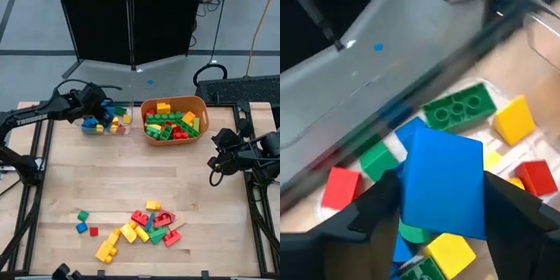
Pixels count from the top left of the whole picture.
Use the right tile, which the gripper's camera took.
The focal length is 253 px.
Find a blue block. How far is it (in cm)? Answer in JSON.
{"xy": [442, 181], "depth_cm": 9.3}
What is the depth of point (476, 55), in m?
0.27
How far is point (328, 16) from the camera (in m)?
1.21
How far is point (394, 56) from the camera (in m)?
1.28
